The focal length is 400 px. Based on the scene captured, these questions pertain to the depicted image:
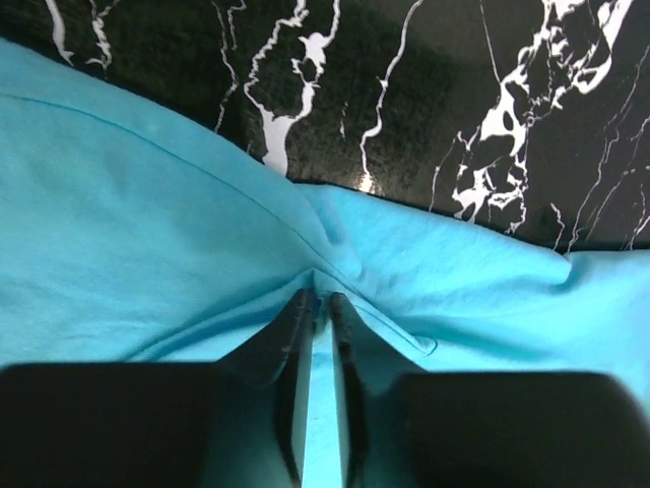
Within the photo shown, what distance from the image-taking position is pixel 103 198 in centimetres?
11.9

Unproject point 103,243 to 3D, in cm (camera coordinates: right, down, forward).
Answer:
(-7.1, -0.1, 12.5)

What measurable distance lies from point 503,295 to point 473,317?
18 millimetres

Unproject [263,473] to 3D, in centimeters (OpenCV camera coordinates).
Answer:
(-1.1, 4.1, 7.2)

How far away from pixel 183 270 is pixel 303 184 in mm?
53

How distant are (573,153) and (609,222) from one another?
0.06m

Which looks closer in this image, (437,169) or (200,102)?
(200,102)

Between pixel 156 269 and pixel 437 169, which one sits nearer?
pixel 156 269

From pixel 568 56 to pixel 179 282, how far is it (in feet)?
0.61

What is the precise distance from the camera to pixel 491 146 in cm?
17.4

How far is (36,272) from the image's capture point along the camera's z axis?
0.401ft

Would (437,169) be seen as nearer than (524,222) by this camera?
Yes

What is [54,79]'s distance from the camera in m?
0.10

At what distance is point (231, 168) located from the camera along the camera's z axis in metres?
0.13

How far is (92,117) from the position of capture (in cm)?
10.9

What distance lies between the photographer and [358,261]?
0.536 feet

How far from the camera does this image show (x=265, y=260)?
0.14 m

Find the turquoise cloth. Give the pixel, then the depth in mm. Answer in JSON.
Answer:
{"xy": [122, 204], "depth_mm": 121}
